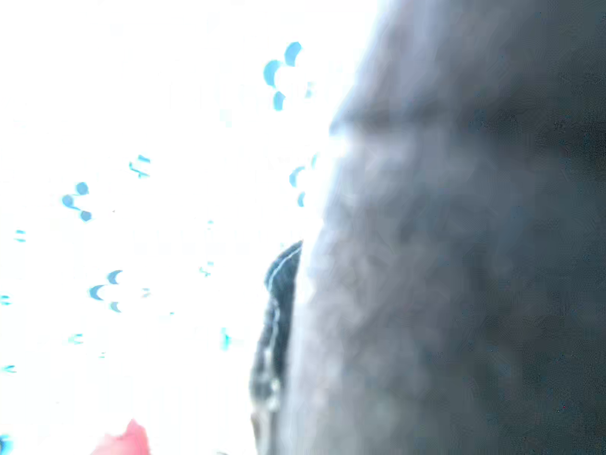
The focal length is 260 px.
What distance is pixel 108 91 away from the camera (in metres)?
0.403

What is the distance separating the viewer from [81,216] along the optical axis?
51.6 centimetres

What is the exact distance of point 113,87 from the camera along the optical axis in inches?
15.77

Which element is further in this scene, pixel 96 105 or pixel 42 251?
pixel 42 251

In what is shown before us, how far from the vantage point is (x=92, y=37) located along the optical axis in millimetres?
364

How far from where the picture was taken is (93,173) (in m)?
0.473

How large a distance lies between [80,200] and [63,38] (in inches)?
9.50

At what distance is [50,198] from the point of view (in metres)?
0.484

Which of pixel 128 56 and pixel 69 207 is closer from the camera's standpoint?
pixel 128 56

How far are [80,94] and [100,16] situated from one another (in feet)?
0.343

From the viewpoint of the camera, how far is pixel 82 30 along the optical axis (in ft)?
1.174

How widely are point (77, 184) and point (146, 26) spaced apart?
0.902ft

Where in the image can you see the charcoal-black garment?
(504, 237)

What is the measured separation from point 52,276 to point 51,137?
0.296 meters

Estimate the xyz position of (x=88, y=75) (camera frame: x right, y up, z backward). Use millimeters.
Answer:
(-293, 197, -387)

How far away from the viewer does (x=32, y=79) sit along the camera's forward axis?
0.382 m

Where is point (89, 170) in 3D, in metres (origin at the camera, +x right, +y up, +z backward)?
(-0.349, 0.090, -0.468)
